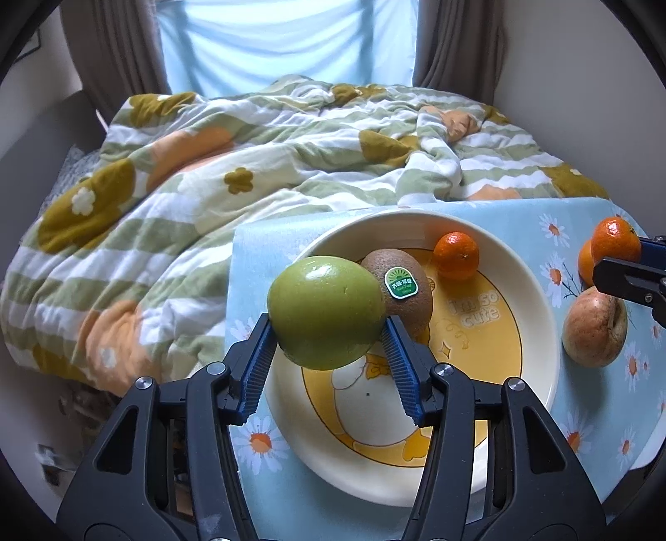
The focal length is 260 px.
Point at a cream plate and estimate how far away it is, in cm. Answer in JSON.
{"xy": [537, 333], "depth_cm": 13.4}
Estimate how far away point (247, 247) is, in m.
0.22
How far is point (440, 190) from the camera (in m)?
0.42
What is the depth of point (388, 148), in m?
0.57
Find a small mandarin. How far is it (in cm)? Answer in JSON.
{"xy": [456, 255], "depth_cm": 16.2}
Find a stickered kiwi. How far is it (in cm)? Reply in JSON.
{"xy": [406, 285], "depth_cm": 14.2}
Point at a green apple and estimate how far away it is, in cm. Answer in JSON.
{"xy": [325, 311], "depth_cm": 9.1}
